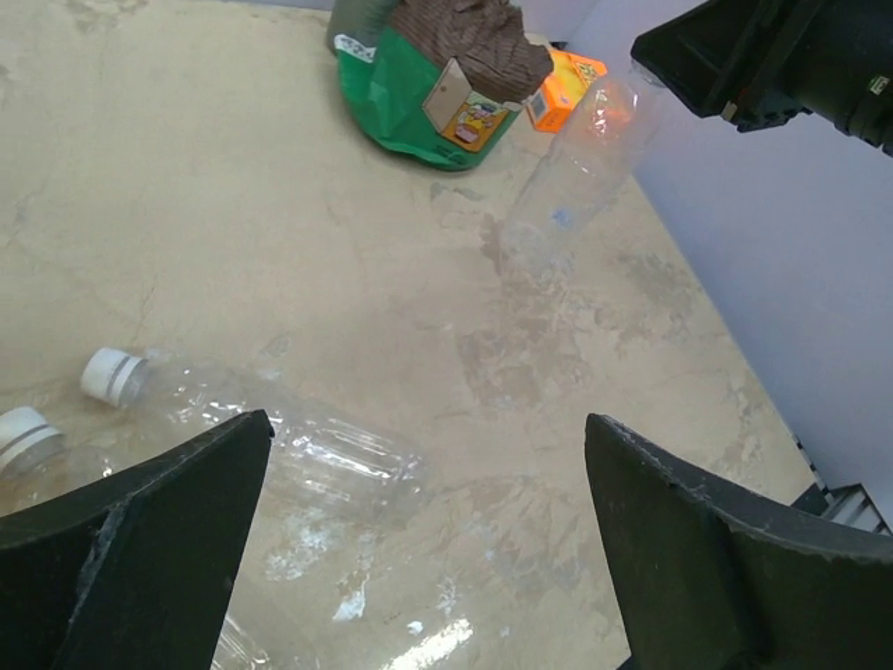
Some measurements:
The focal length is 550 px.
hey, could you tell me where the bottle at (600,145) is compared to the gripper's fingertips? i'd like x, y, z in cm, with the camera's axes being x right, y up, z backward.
[11.6, 16.8, -25.5]
